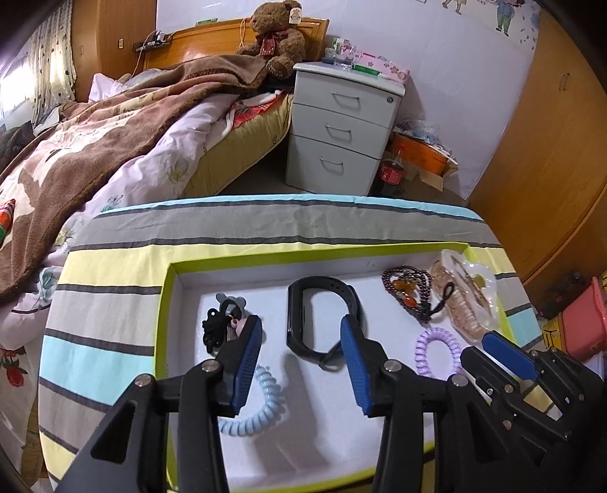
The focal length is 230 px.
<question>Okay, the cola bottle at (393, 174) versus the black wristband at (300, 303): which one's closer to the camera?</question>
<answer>the black wristband</answer>
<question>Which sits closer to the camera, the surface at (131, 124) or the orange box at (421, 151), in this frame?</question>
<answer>the surface at (131, 124)</answer>
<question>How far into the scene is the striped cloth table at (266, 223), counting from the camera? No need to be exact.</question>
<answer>roughly 9 inches</answer>
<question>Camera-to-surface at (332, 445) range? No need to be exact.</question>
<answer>roughly 4 inches</answer>
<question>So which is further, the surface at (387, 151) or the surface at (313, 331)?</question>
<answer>the surface at (387, 151)</answer>
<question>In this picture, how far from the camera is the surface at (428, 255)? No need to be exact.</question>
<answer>roughly 8 inches</answer>
